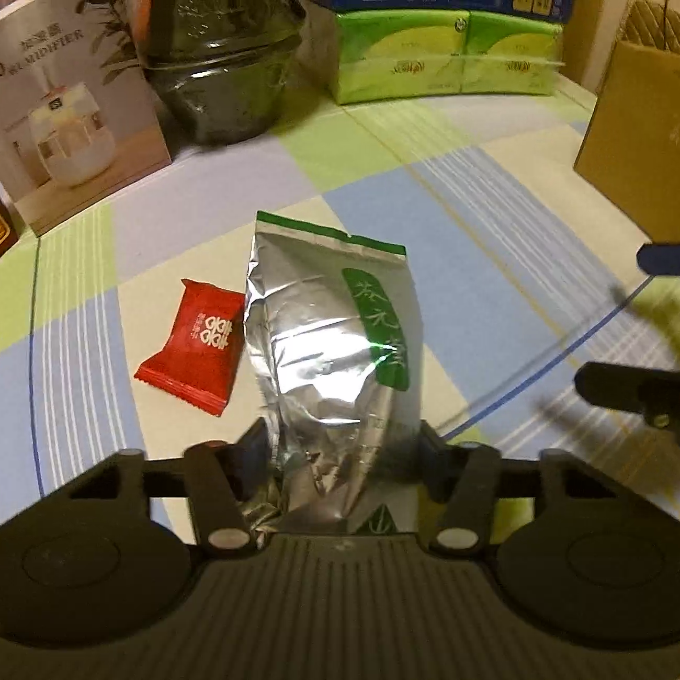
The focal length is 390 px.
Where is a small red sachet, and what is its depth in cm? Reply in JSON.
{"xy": [195, 366], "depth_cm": 16.7}
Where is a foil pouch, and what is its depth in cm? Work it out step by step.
Position in the image: (332, 319)
Endpoints: (256, 371), (420, 376)
Span in pixels = √((420 - 256)² + (376 - 371)²) = 164 px
True span ≈ 6.0 cm
Distance from the camera = focal length · true span / span in pixels = 390 · 6.0 / 164 = 14.3 cm
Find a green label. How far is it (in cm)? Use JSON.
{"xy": [387, 346], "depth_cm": 13.7}
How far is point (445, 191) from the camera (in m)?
0.249
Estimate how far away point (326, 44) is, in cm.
27.3
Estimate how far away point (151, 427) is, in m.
0.167
